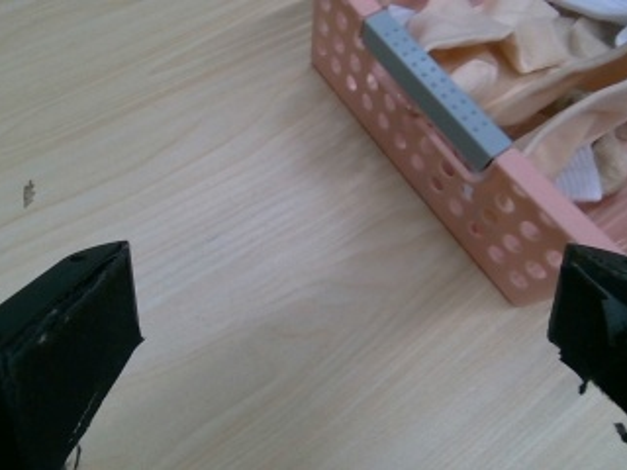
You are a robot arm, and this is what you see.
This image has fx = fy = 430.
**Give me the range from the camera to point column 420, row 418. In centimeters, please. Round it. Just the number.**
20

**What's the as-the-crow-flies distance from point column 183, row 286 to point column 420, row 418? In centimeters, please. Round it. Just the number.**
13

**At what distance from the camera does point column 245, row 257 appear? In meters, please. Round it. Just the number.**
0.22

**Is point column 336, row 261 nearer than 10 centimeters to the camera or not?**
no

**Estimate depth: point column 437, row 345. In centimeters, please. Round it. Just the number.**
21

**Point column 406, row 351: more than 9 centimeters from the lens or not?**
yes

